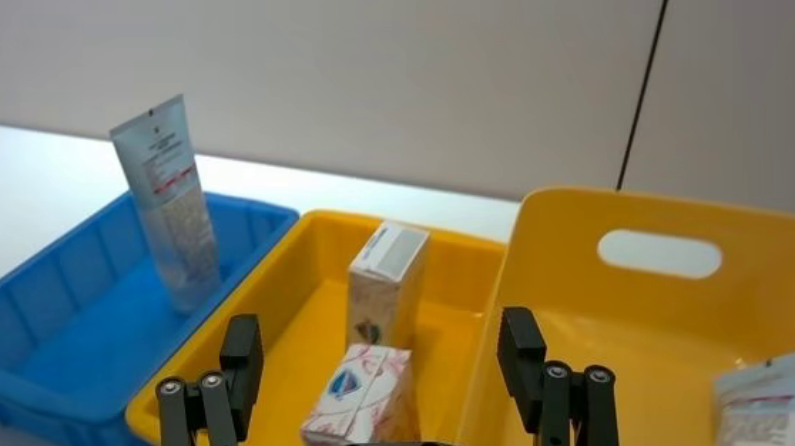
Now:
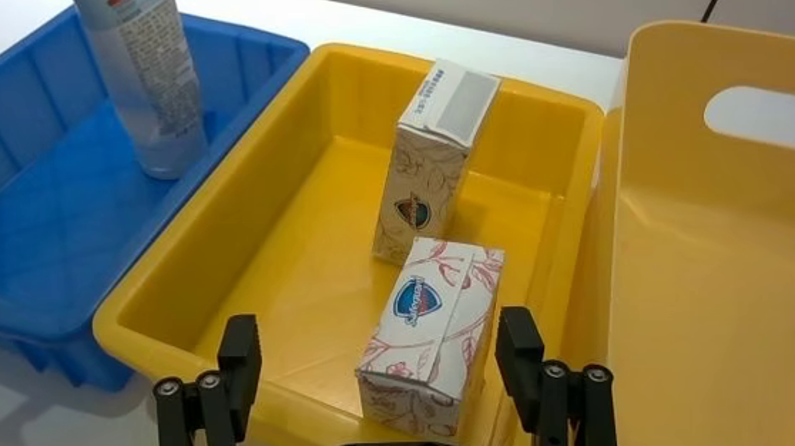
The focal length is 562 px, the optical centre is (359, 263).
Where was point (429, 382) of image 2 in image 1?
[345, 436]
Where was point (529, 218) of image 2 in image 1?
[475, 338]
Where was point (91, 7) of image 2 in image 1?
[142, 195]
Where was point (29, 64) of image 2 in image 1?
[95, 233]
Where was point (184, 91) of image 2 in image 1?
[204, 249]
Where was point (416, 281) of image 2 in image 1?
[346, 372]
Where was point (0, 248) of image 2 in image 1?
[60, 369]
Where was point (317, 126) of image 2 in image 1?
[306, 271]
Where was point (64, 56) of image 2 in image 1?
[120, 225]
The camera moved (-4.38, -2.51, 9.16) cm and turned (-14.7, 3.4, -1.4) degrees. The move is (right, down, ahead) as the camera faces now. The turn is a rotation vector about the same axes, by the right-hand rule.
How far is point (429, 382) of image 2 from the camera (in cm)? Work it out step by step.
Same point in image 1: (345, 436)
Lens distortion: small
Without the rotation = (345, 436) rotated by (14.7, -3.4, 1.4) degrees = (310, 286)
Parallax in x = 310 - 429 = -119 px
Pixels from centre = 310 - 359 = -49 px
Depth = (focal length * move right - pixels from centre * move ahead) / parallax = (562 * (-4.38) - (-49) * 9.16) / (-119) = (-2461.56 - (-448.84)) / (-119) = -2012.72 / (-119) = 16.9 cm
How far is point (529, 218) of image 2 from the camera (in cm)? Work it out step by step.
Same point in image 1: (475, 338)
Lens distortion: small
Without the rotation = (475, 338) rotated by (14.7, -3.4, 1.4) degrees = (440, 195)
Parallax in x = 440 - 529 = -89 px
Pixels from centre = 440 - 359 = 81 px
Depth = (focal length * move right - pixels from centre * move ahead) / parallax = (562 * (-4.38) - 81 * 9.16) / (-89) = (-2461.56 - 741.96) / (-89) = -3203.52 / (-89) = 36.0 cm
